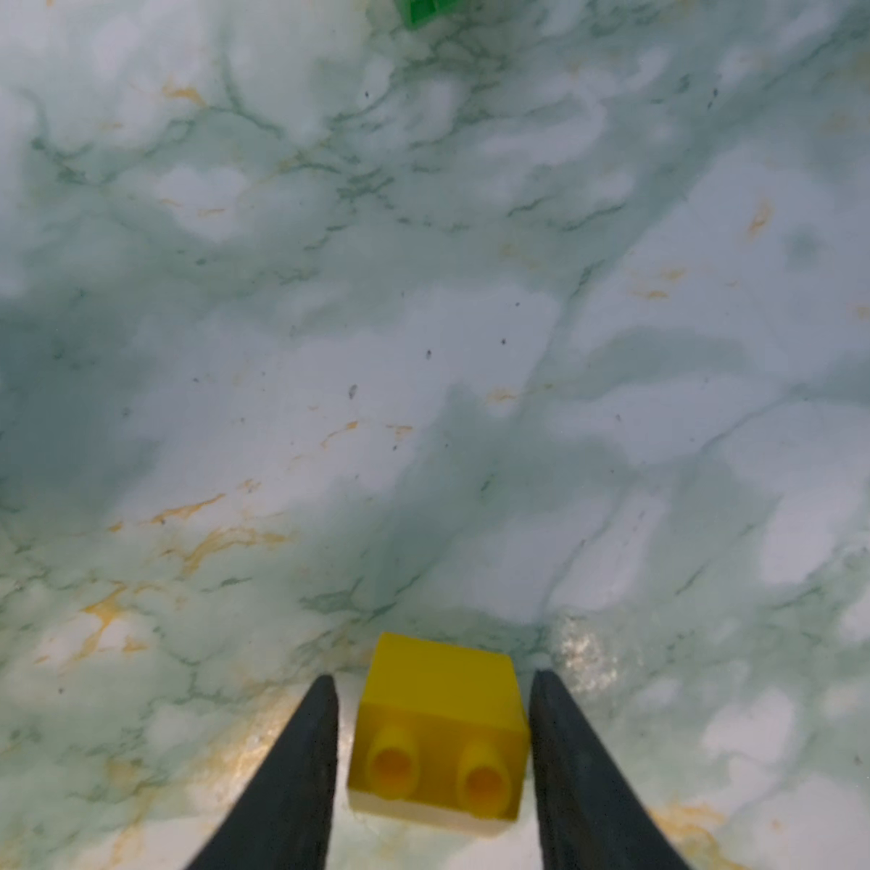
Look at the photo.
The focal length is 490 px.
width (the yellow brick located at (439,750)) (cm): 3.0
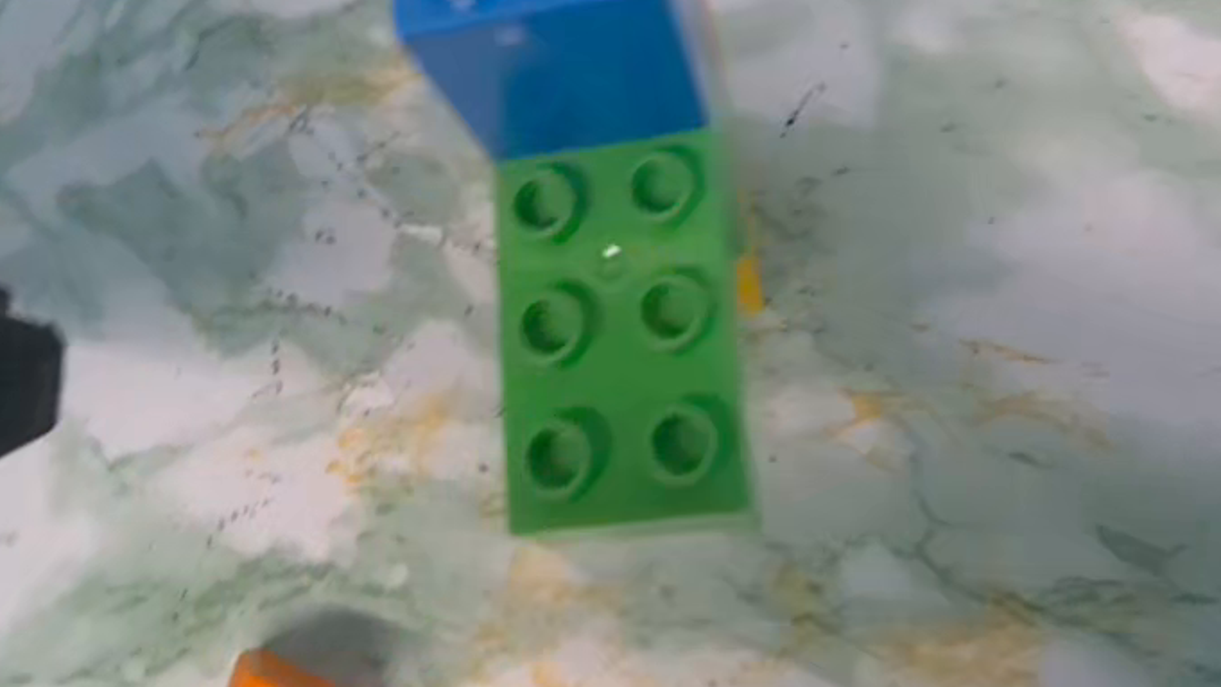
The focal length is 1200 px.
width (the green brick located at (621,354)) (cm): 3.1
